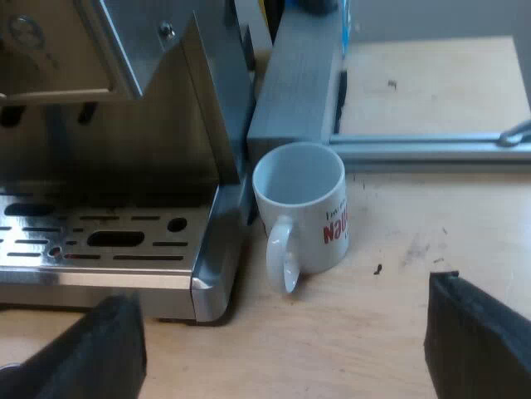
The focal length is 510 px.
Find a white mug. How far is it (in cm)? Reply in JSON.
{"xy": [303, 208], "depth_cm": 42.1}
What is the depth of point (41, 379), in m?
0.07
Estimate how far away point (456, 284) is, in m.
0.10
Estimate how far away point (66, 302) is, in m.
0.47
